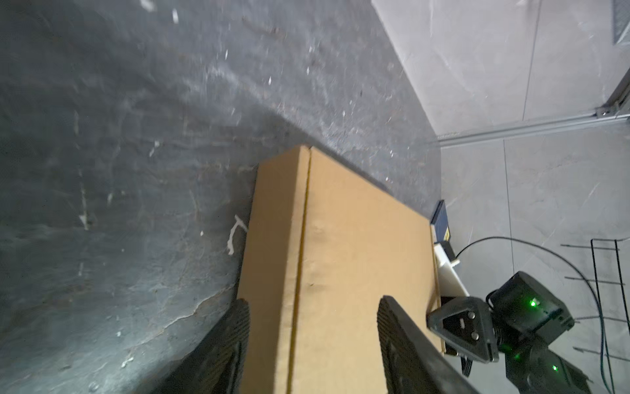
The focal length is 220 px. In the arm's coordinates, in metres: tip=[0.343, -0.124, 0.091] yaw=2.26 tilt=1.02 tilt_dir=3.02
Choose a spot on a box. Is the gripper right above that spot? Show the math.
Box: pixel (340, 247)
Spot straight below the gripper: (217, 283)
Offset right in the image ~ 0.058 m
Offset up in the image ~ 0.021 m
Image right, in the arm's axes = (cos(yaw), sin(yaw)) = (cos(2.26), sin(2.26)) = (-0.636, 0.772)
Image up, in the arm's axes = (-sin(yaw), cos(yaw)) = (-0.772, -0.636)
Move = offset right * image right + offset up * image up = 0.058 * (-0.636, 0.772) + 0.021 * (-0.772, -0.636) = (-0.053, 0.031) m
Goal = tip + move = (0.343, -0.124) + (-0.053, 0.031) = (0.290, -0.093) m
Length of the move = sqrt((-0.053)**2 + 0.031**2) = 0.061 m
Lined up (within 0.02 m)? 0.061 >= 0.02, so no
